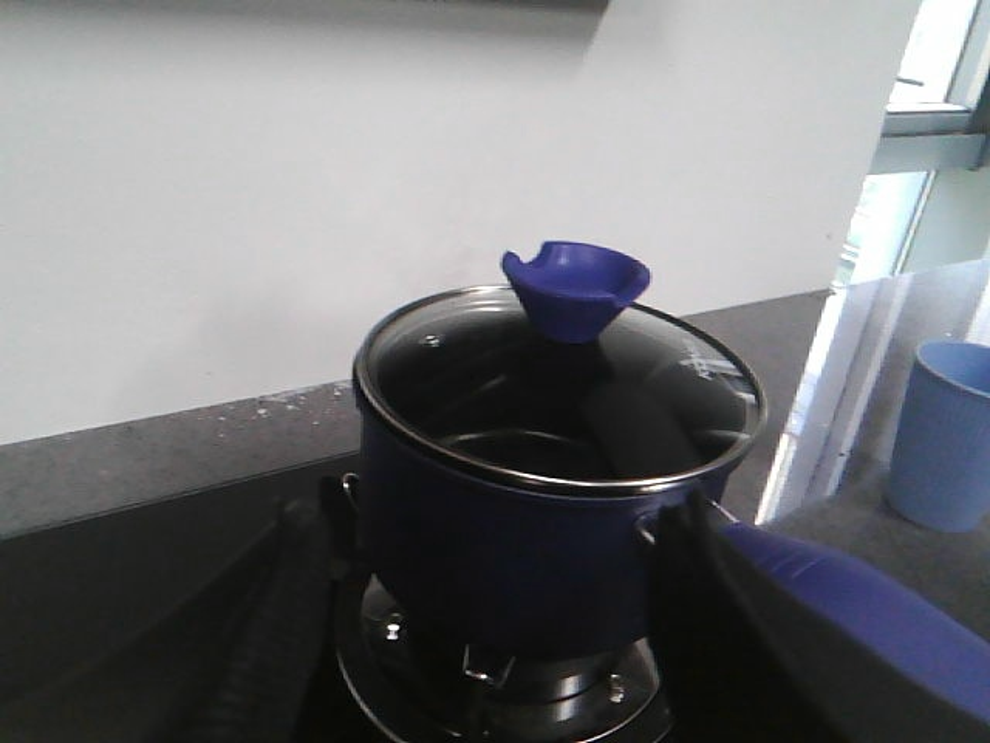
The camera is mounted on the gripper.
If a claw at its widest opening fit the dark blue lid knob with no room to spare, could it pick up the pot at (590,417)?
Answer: no
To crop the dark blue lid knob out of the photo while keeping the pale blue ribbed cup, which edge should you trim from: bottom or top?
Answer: top
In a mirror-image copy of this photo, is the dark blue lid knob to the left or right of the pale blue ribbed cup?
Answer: right
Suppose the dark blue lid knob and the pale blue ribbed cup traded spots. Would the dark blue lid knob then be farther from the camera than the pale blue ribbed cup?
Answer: yes
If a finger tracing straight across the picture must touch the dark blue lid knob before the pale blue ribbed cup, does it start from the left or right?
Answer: left
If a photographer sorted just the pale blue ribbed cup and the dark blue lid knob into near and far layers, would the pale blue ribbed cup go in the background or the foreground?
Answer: the background
